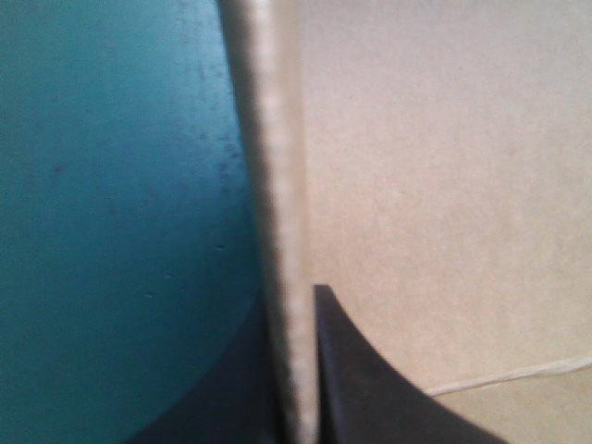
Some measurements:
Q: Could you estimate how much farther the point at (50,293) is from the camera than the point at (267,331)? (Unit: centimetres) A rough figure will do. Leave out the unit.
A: 15
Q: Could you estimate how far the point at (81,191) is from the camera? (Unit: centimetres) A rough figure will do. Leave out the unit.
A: 24
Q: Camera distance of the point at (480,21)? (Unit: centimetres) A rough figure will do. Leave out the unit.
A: 24
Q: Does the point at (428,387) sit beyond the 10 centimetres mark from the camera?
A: yes
